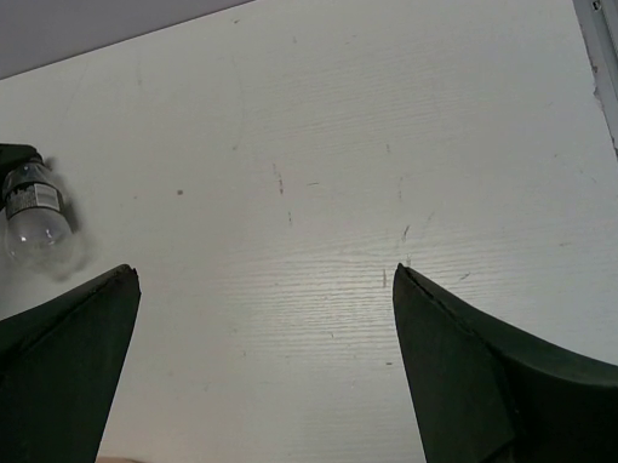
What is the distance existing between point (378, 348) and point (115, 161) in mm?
353

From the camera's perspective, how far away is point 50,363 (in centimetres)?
9.0

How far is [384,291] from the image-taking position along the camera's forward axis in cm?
40.0

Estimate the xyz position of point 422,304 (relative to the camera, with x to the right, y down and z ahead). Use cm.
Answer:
(2.9, 1.9, 12.5)

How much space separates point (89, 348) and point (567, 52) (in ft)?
1.446

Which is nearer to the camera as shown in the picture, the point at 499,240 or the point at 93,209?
the point at 499,240

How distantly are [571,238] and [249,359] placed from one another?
27.9 cm

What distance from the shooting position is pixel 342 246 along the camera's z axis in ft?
1.382

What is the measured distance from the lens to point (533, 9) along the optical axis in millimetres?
426

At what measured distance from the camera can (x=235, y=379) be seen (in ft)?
1.372

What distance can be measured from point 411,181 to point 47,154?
1.432 ft

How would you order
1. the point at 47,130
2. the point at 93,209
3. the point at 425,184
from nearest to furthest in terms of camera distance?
the point at 425,184, the point at 93,209, the point at 47,130

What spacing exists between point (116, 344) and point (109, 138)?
1.537 feet

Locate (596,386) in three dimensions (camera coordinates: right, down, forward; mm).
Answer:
(37, 20, 63)

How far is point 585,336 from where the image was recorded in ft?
1.147

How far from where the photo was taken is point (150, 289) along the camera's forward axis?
0.468 m

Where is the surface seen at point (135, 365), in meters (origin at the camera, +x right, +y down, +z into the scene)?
(-0.168, 0.130, 0.451)

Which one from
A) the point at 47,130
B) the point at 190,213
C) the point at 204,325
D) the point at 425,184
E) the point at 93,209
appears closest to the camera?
the point at 425,184

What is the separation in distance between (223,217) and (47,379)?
379mm

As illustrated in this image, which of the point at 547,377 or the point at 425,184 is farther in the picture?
the point at 425,184

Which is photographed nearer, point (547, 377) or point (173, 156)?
point (547, 377)

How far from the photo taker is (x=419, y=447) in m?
0.362

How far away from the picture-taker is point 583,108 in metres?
0.391
